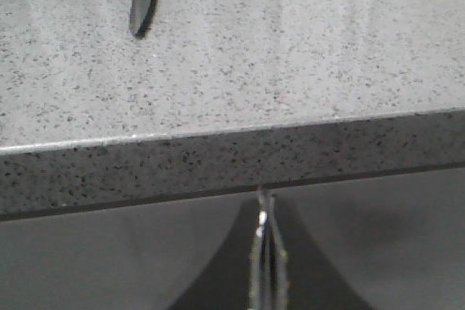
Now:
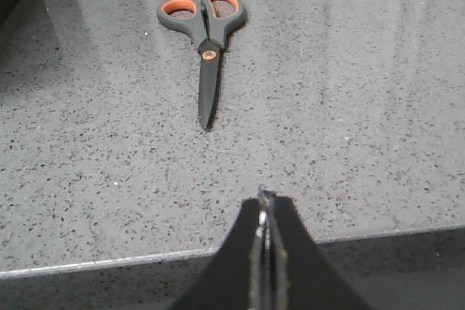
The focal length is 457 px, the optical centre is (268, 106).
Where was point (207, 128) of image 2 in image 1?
[138, 37]
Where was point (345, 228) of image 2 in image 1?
[283, 116]
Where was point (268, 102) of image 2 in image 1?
[207, 17]
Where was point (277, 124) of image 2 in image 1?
[216, 34]
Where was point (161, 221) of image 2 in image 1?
[79, 112]
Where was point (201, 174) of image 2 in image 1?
[129, 74]
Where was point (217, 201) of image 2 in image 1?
[145, 96]
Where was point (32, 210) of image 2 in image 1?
out of view
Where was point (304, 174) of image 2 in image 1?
[242, 74]
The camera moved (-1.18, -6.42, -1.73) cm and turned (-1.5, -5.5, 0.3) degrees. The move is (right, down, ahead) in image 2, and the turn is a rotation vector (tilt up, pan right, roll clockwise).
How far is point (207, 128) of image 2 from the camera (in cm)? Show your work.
Same point in image 1: (138, 37)
Lens distortion: small
With the camera's turn undone = (138, 37) rotated by (1.5, 5.5, -0.3) degrees = (183, 27)
Parallax in y = 27 - 128 = -101 px
Pixels from centre = 27 - 106 = -79 px
Depth = (focal length · move down - pixels from centre · move ahead) / parallax = (457 · (-6.42) - (-79) · (-1.73)) / (-101) = (-2933.94 - 136.67) / (-101) = -3070.61 / (-101) = 30.4 cm
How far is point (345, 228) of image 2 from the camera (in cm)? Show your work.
Same point in image 1: (283, 116)
Lens distortion: small
With the camera's turn undone = (283, 116) rotated by (1.5, 5.5, -0.3) degrees = (327, 104)
Parallax in y = 104 - 228 = -124 px
Pixels from centre = 104 - 106 = -2 px
Depth = (focal length · move down - pixels from centre · move ahead) / parallax = (457 · (-6.42) - (-2) · (-1.73)) / (-124) = (-2933.94 - 3.46) / (-124) = -2937.4 / (-124) = 23.7 cm
